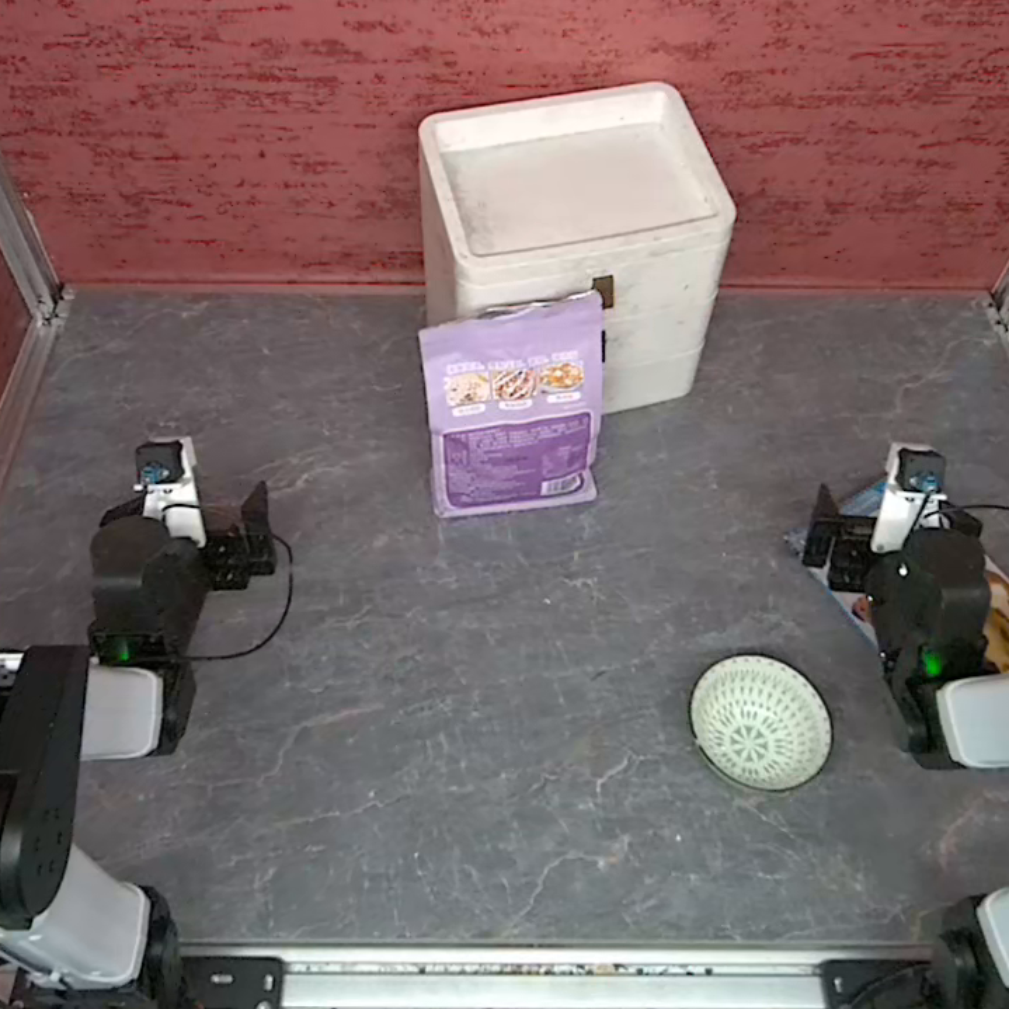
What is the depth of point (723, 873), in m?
0.819
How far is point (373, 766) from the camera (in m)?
0.876
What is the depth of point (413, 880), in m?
0.817
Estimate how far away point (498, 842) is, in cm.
83.7
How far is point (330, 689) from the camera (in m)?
0.918
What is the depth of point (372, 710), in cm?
90.6
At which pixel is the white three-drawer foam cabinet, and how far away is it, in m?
(623, 197), 0.988 m
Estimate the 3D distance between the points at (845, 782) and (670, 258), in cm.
48.4
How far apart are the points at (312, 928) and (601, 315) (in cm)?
56.2
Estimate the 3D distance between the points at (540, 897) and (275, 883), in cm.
21.3
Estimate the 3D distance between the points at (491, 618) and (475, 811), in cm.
17.8
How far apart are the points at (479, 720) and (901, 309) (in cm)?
71.9
